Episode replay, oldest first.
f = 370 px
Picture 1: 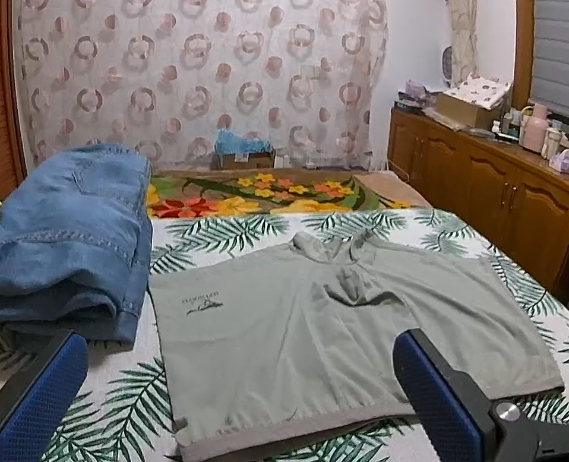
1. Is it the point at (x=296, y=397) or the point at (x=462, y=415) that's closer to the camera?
point at (x=462, y=415)
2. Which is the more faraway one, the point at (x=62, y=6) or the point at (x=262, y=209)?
point at (x=62, y=6)
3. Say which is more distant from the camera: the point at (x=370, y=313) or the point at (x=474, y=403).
point at (x=370, y=313)
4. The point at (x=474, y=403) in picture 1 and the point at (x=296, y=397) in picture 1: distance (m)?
0.208
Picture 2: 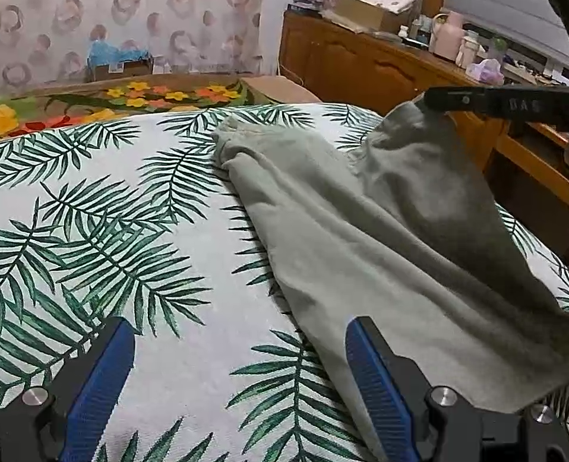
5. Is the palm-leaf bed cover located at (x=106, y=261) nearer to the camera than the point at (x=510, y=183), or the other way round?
palm-leaf bed cover located at (x=106, y=261)
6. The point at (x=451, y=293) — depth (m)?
0.206
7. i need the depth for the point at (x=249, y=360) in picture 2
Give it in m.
0.166
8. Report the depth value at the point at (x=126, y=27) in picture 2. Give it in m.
1.534
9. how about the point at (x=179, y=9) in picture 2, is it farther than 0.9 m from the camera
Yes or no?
Yes
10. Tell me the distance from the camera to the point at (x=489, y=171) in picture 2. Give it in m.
1.215
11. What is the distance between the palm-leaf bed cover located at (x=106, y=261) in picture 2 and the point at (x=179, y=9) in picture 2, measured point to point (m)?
1.878
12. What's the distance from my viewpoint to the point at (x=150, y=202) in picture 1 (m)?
1.194
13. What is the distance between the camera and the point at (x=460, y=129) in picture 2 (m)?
1.243
